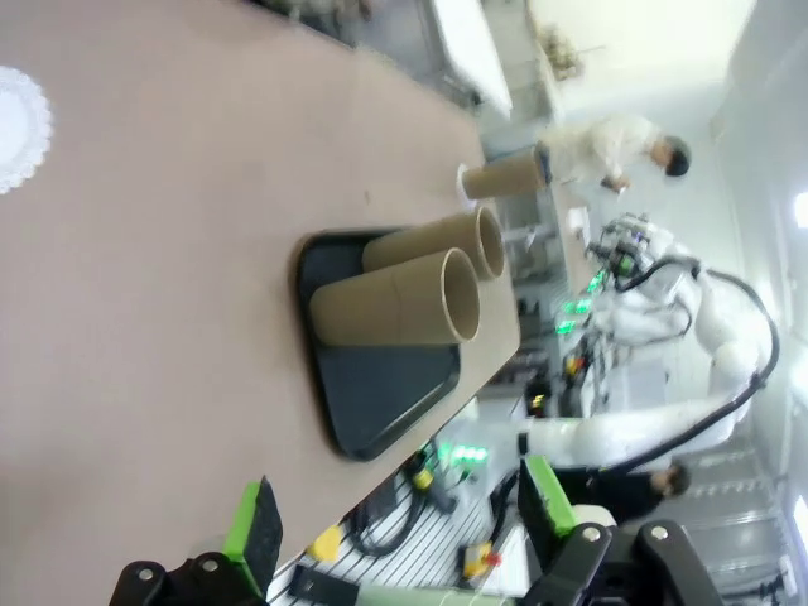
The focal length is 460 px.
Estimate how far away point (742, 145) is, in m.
3.554
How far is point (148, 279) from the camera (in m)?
0.309
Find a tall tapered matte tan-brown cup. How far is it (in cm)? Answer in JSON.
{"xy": [419, 302], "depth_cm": 38.4}
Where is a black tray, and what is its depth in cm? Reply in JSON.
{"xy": [374, 390], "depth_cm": 54.2}
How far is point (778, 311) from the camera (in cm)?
343.4
